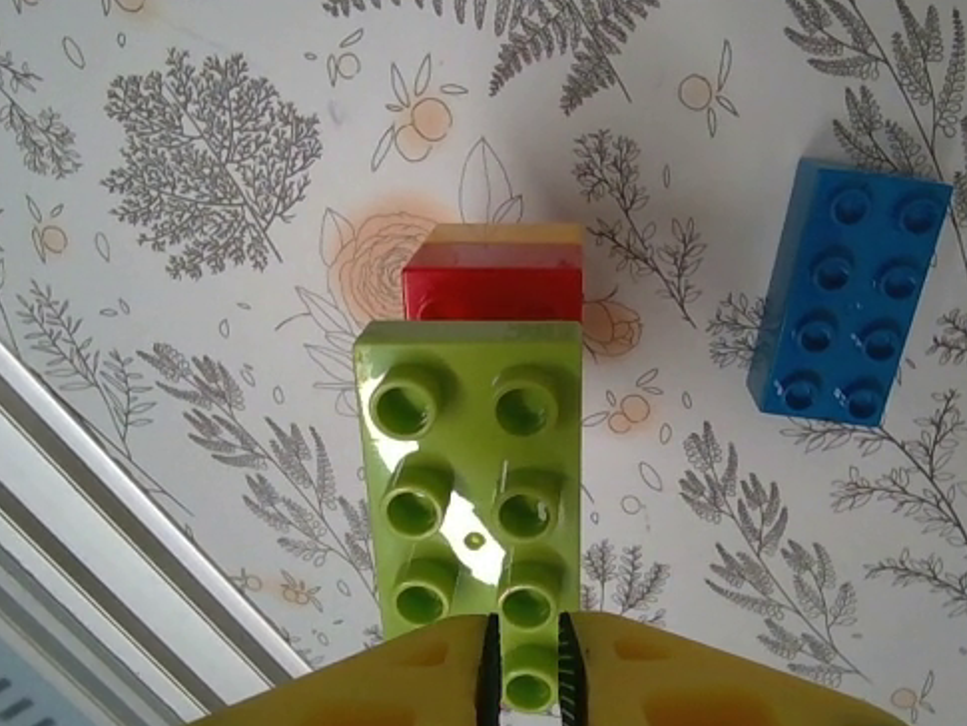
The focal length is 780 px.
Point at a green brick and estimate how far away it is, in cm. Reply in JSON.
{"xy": [471, 475], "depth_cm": 10.9}
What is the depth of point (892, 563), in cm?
23.8
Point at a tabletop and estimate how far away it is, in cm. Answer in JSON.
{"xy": [176, 174], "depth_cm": 21.0}
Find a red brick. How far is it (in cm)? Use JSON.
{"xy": [491, 290], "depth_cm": 13.5}
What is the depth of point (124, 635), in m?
0.272
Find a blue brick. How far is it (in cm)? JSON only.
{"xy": [848, 288], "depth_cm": 18.8}
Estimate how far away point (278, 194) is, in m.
0.210
